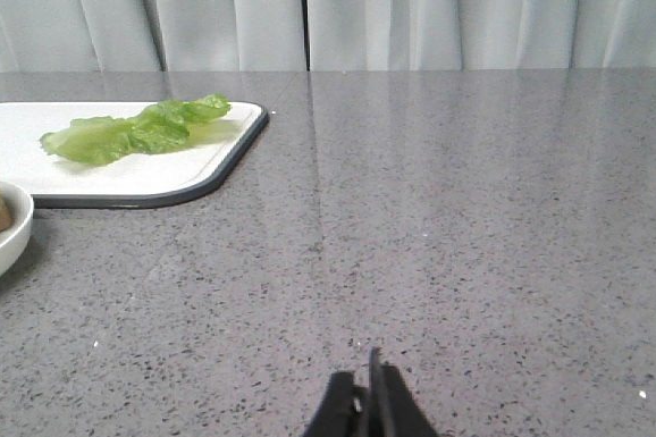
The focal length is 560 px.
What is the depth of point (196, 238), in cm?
33.0
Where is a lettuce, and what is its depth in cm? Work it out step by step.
Location: (139, 127)
Endpoints: (45, 151), (225, 114)
Size in pixels = √((225 - 45)² + (151 - 114)²) = 184 px
Actual size ≈ 14.2 cm
Distance from the camera = focal length × actual size / size in pixels = 560 × 14.2 / 184 = 43.2 cm
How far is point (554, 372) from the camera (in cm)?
22.4
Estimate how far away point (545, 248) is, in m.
0.312
